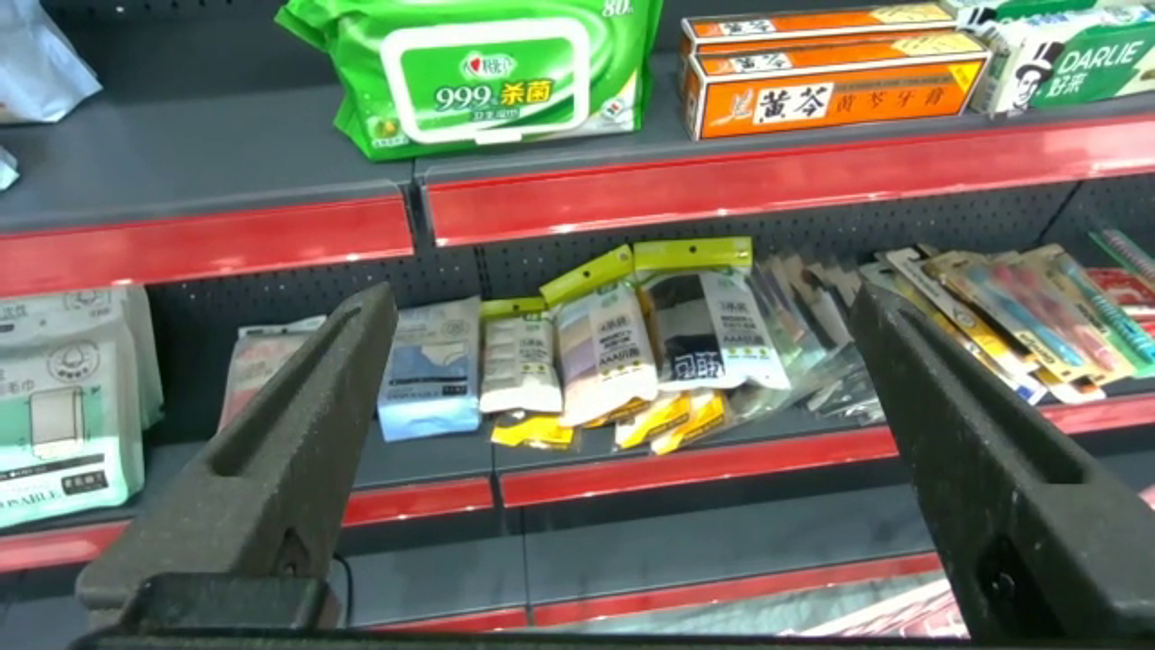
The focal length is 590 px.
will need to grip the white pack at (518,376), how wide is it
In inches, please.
3.4 inches
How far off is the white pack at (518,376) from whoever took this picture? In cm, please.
71.3 centimetres
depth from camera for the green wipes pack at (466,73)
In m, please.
0.335 metres
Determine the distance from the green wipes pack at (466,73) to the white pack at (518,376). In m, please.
0.429 metres
